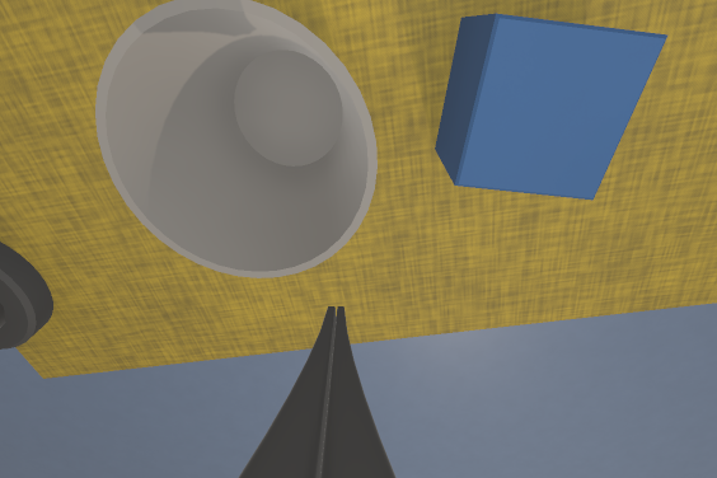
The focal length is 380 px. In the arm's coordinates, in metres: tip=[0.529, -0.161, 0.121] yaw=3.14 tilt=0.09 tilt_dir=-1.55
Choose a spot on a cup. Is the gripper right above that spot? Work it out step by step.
Cup: at (235, 136)
Where the gripper would land: (350, 198)
Gap right in the picture ≈ -0.059 m
Gap up in the picture ≈ 0.039 m
Picture right, in the arm's axes = (cos(yaw), sin(yaw)) = (cos(3.14), sin(3.14)) = (-1.000, 0.002)
Picture up, in the arm's axes = (-sin(yaw), cos(yaw)) = (-0.002, -1.000)
Move = gap right × picture right + gap up × picture up = -0.059 × (-1.000, 0.002) + 0.039 × (-0.002, -1.000) = (0.059, -0.039) m
Target = tip + move = (0.529, -0.161) + (0.059, -0.039) = (0.588, -0.200) m
Length of the move = √(0.059² + (-0.039)²) = 0.071 m
Lined up (within 0.02 m)? 0.071 ≥ 0.02, so no
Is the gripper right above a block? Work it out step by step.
Block: at (540, 103)
Where the gripper would land: (350, 198)
Gap right in the picture ≈ 0.074 m
Gap up in the picture ≈ 0.062 m
Picture right, in the arm's axes = (cos(yaw), sin(yaw)) = (cos(3.14), sin(3.14)) = (-1.000, 0.002)
Picture up, in the arm's axes = (-sin(yaw), cos(yaw)) = (-0.002, -1.000)
Move = gap right × picture right + gap up × picture up = 0.074 × (-1.000, 0.002) + 0.062 × (-0.002, -1.000) = (-0.074, -0.062) m
Target = tip + move = (0.529, -0.161) + (-0.074, -0.062) = (0.455, -0.223) m
Length of the move = √((-0.074)² + (-0.062)²) = 0.097 m
Lined up (within 0.02 m)? 0.097 ≥ 0.02, so no
